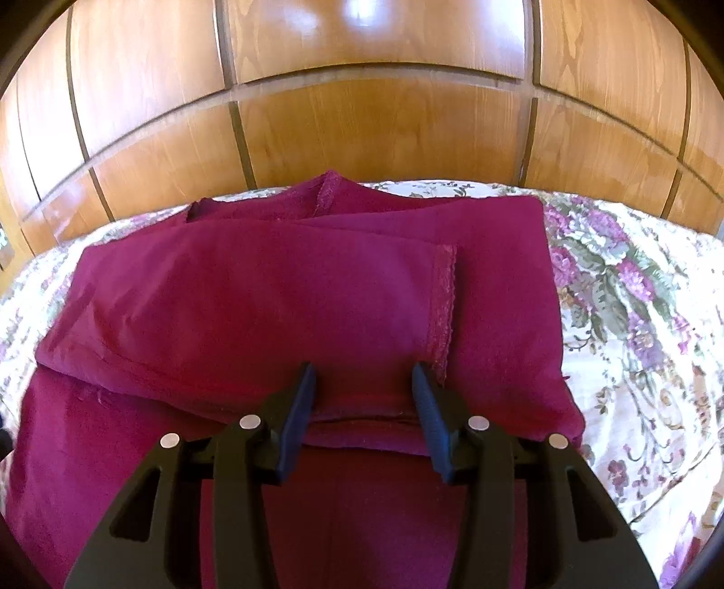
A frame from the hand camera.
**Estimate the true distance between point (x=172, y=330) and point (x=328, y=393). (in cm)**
~8.9 cm

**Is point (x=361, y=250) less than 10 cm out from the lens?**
no

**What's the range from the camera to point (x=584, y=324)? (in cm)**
~14.5 cm

